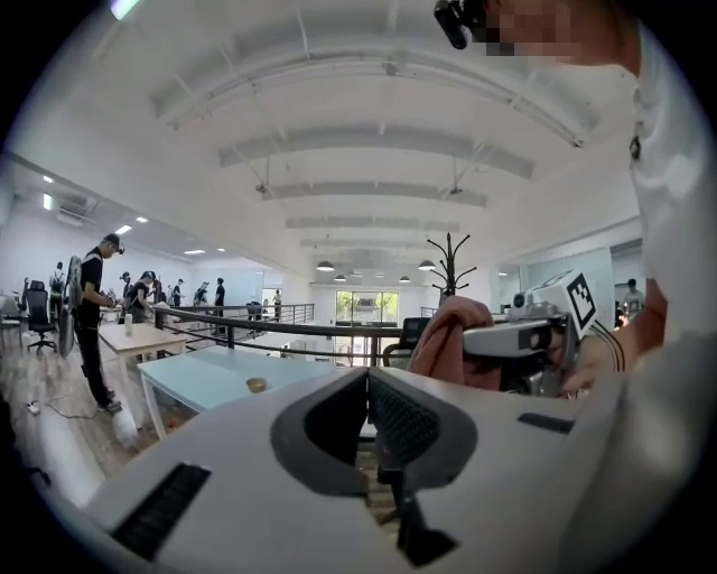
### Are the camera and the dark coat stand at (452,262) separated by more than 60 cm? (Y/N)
Y

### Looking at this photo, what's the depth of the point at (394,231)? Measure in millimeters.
About 5461 mm.

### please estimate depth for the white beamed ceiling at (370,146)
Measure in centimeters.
Looks like 215.3 cm.

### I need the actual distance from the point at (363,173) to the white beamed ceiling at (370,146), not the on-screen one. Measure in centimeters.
Roughly 95.3 cm.

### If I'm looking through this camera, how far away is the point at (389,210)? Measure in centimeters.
Approximately 441.7 cm.

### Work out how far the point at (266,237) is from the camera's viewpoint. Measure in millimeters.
It's roughly 4204 mm from the lens.

